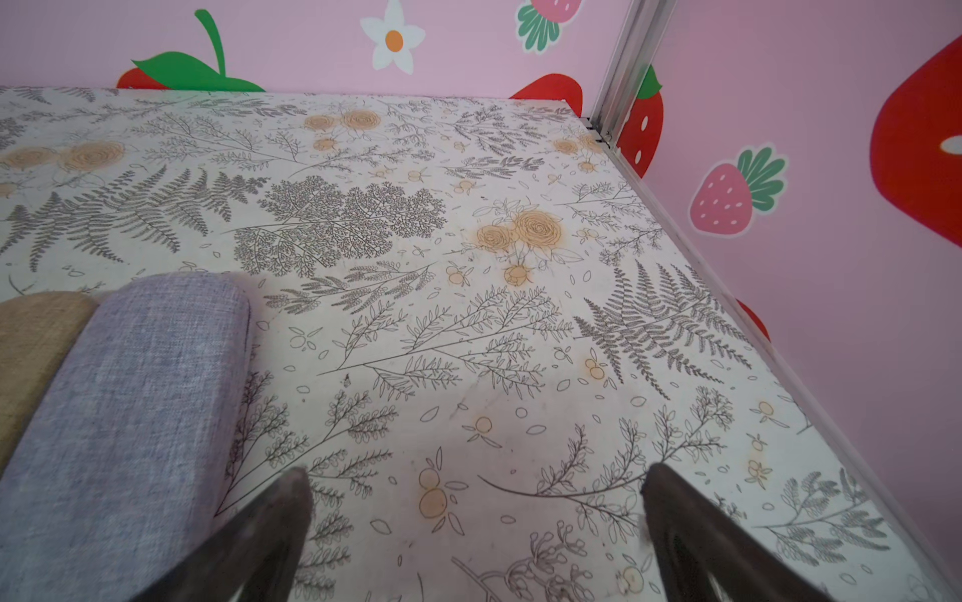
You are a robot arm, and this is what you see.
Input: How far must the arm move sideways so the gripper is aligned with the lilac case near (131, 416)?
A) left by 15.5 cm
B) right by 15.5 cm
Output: A)
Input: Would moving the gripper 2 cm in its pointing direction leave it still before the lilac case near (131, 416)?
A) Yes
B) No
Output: A)
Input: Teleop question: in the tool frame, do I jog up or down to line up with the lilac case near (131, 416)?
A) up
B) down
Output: B)
